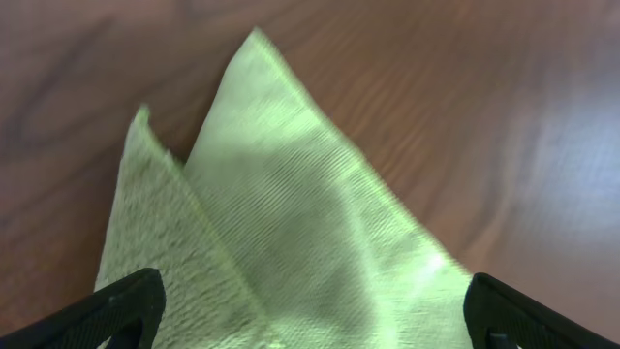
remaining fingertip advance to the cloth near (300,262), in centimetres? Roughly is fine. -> 5 cm
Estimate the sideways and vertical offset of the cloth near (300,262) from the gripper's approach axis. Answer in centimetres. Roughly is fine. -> 1 cm left / 4 cm down
